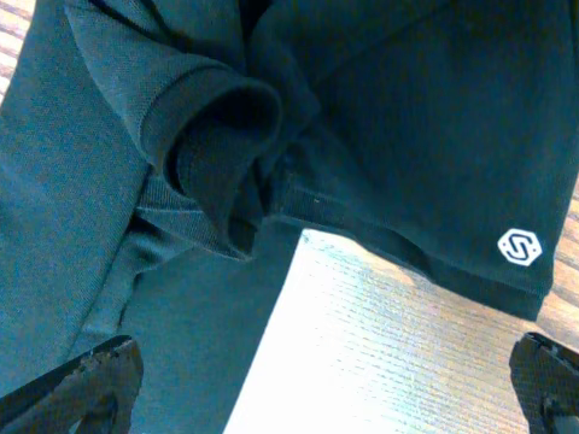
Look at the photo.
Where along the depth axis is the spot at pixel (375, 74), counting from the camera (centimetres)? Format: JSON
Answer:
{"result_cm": 16.9}
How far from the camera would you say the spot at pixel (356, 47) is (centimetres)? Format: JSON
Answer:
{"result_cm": 16.6}
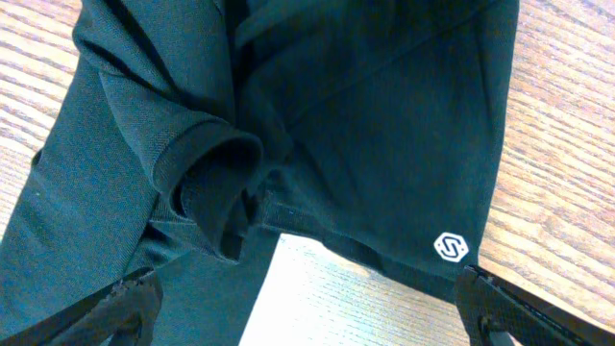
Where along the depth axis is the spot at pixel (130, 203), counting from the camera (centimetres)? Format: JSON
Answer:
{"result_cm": 15.9}
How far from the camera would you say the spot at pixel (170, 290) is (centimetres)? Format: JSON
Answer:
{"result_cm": 18.6}
